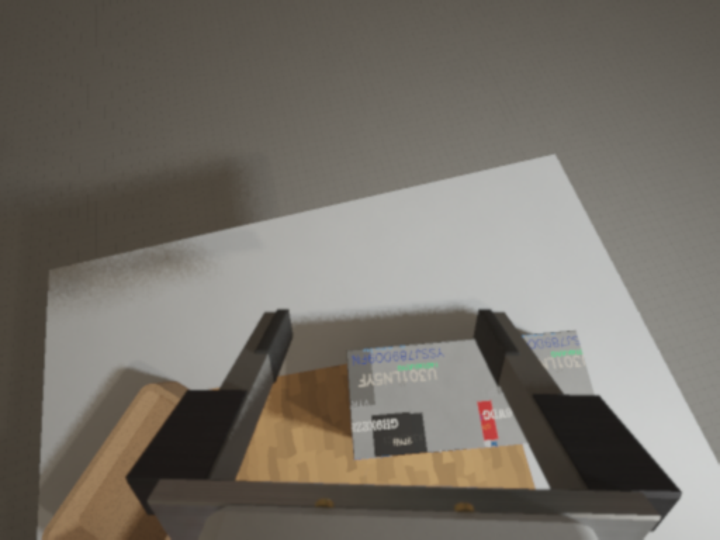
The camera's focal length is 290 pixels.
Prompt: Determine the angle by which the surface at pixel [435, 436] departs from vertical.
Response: about 90 degrees

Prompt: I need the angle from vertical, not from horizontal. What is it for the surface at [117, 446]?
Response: about 3 degrees

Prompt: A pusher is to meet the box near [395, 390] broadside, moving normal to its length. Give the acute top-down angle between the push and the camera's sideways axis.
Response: about 85 degrees

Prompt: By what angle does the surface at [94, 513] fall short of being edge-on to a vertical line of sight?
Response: about 90 degrees

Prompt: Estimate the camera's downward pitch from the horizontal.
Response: about 74 degrees

